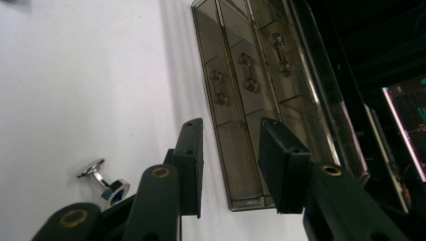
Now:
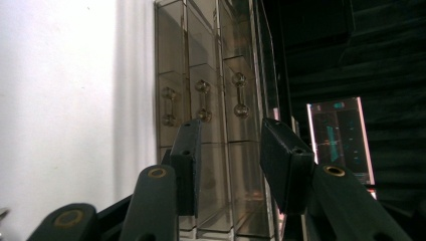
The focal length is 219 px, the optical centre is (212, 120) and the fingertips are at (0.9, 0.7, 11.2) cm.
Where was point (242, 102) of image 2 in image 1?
[283, 59]
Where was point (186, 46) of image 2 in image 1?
[224, 35]
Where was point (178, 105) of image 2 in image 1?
[226, 85]
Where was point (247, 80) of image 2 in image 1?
[285, 39]
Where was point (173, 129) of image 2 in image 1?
[225, 105]
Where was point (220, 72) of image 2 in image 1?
[260, 48]
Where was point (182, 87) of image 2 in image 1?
[227, 68]
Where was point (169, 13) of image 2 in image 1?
[205, 12]
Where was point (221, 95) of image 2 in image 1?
[265, 67]
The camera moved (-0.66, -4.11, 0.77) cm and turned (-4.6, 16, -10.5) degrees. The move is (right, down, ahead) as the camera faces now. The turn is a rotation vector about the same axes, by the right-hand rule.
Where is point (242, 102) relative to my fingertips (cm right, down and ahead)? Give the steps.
Match in image 1: (283, 59)
Lens distortion: small
Without the rotation = (283, 59) rotated by (4.6, -16, 10.5) degrees = (232, 52)
Disparity in y = 52 - 102 = -50 px
Pixels from centre = 52 - 120 = -68 px
Depth = (focal length · move down - pixels from centre · move ahead) / disparity = (219 · (-4.11) - (-68) · 0.77) / (-50) = (-900.09 - (-52.36)) / (-50) = -847.73 / (-50) = 17.0 cm
Right of the camera = (x - centre x) · depth / focal length = (242 - 212) · 17.0 / 219 = 2.3 cm
Down from the camera = (y - centre y) · depth / focal length = (102 - 120) · 17.0 / 219 = -1.4 cm
Offset = (right, down, depth) - fingertips = (2.3, -1.4, 17.0) - (0.9, 0.7, 11.2) = (1.4, -2.1, 5.8) cm
If I closed now, would that point be between the fingertips? no
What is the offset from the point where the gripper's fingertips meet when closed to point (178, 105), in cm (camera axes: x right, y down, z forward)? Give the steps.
Match in image 1: (226, 85)
Lens distortion: small
Without the rotation = (226, 85) rotated by (4.6, -16, 10.5) degrees = (172, 63)
Disparity in y = 63 - 105 = -42 px
Pixels from centre = 63 - 120 = -57 px
Depth = (focal length · move down - pixels from centre · move ahead) / disparity = (219 · (-4.11) - (-57) · 0.77) / (-42) = (-900.09 - (-43.89)) / (-42) = -856.2 / (-42) = 20.4 cm
Right of the camera = (x - centre x) · depth / focal length = (178 - 212) · 20.4 / 219 = -3.2 cm
Down from the camera = (y - centre y) · depth / focal length = (105 - 120) · 20.4 / 219 = -1.4 cm
Offset = (right, down, depth) - fingertips = (-3.2, -1.4, 20.4) - (0.9, 0.7, 11.2) = (-4.1, -2.1, 9.2) cm
If I closed now, would that point be between the fingertips? no
